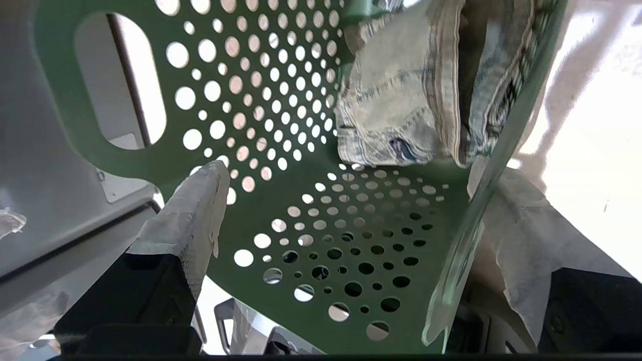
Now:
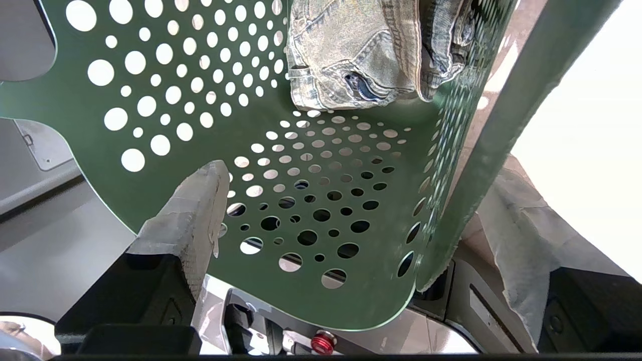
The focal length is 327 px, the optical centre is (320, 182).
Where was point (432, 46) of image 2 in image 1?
[469, 124]
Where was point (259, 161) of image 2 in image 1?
[309, 211]
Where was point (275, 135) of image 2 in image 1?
[323, 187]
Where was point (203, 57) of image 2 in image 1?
[269, 123]
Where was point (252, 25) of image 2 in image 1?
[308, 92]
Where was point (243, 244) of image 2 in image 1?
[296, 291]
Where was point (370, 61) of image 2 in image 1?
[413, 130]
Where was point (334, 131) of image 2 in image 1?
[377, 185]
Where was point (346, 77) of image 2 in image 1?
[390, 142]
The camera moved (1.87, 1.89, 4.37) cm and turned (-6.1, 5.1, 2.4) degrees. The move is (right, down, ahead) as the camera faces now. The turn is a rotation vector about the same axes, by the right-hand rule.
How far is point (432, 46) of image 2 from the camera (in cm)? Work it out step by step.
In image 1: (469, 124)
Lens distortion: small
With the camera's turn undone = (469, 124) rotated by (6.1, -5.1, -2.4) degrees = (435, 84)
Disparity in y = 84 - 46 = 38 px
Pixels from centre = 84 - 182 = -98 px
Depth = (focal length * move down - pixels from centre * move ahead) / disparity = (327 * 1.89 - (-98) * 4.37) / 38 = (618.03 - (-428.26)) / 38 = 1046.29 / 38 = 27.5 cm
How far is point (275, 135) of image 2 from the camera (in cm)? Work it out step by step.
In image 1: (323, 187)
Lens distortion: small
With the camera's turn undone = (323, 187) rotated by (6.1, -5.1, -2.4) degrees = (293, 153)
Disparity in x = 293 - 275 = 18 px
Pixels from centre = 293 - 320 = -27 px
Depth = (focal length * move right - pixels from centre * move ahead) / disparity = (327 * 1.87 - (-27) * 4.37) / 18 = (611.49 - (-117.99)) / 18 = 729.48 / 18 = 40.5 cm
